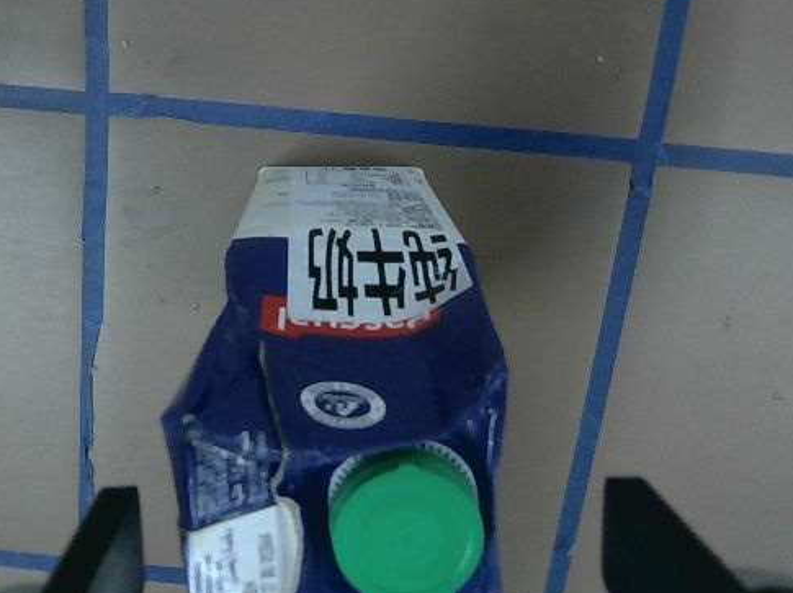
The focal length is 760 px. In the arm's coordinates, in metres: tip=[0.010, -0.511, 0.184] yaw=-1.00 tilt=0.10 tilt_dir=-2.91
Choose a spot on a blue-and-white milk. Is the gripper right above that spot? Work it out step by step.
Blue-and-white milk: at (357, 306)
Going straight down, the gripper lands at: (366, 497)
Error right in the picture ≈ -0.002 m
Error up in the picture ≈ 0.027 m
Picture right, in the arm's axes = (cos(yaw), sin(yaw)) = (cos(-1.00), sin(-1.00)) = (0.540, -0.841)
Picture up, in the arm's axes = (-sin(yaw), cos(yaw)) = (0.841, 0.540)
Move = error right × picture right + error up × picture up = -0.002 × (0.540, -0.841) + 0.027 × (0.841, 0.540) = (0.022, 0.016) m
New position = tip + move = (0.010, -0.511) + (0.022, 0.016) = (0.032, -0.495) m
Length of the move = √(0.022² + 0.016²) = 0.027 m
Lined up (within 0.02 m)? 0.027 ≥ 0.02, so no
